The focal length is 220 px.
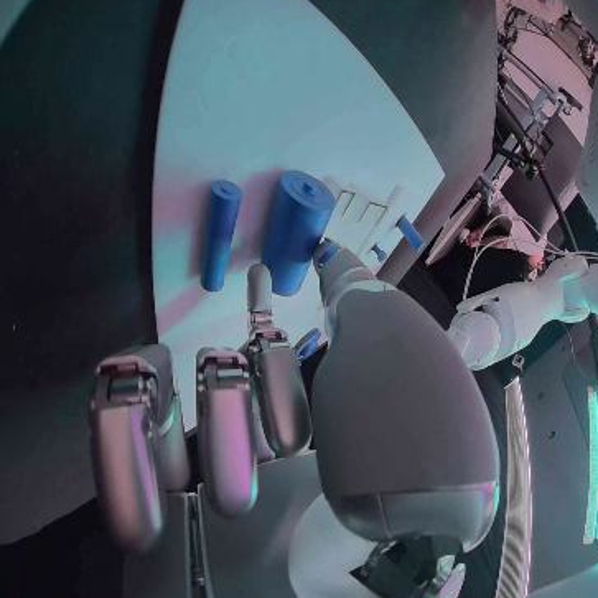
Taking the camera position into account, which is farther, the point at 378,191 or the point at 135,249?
the point at 378,191

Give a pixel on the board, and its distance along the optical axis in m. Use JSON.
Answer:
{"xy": [251, 129], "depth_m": 0.092}

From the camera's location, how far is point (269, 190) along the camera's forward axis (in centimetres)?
12.5

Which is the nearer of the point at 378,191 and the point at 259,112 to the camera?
the point at 259,112

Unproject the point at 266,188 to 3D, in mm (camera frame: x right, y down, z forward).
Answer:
(-19, -51, 122)

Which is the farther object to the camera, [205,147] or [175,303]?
[175,303]

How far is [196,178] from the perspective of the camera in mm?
90

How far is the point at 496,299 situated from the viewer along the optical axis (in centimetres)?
31.4

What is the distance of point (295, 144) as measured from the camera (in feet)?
0.374

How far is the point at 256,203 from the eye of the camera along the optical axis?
0.125 meters

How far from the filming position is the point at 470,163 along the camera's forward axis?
0.379 metres

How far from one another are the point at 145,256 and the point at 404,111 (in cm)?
19.8

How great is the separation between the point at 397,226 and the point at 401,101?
0.167 metres

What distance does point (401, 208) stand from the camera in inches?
10.70

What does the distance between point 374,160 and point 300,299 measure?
14.3cm

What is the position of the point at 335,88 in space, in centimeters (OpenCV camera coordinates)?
(1.8, -9.3, 10.2)

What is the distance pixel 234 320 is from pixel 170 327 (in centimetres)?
6.2

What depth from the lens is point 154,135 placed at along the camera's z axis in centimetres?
6.9
